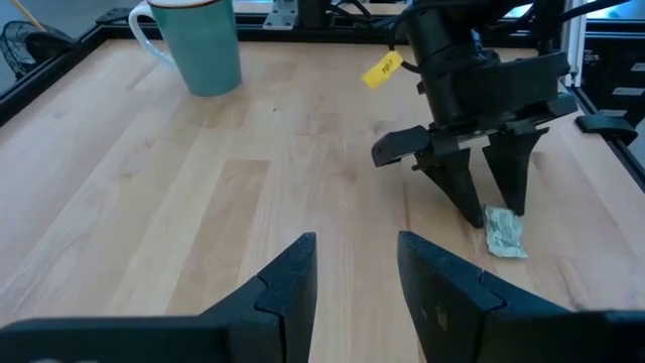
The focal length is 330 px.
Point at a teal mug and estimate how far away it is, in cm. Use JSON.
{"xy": [196, 23], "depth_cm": 36.6}
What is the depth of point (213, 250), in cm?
28.0
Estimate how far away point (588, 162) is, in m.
0.341
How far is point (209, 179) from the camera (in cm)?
33.6
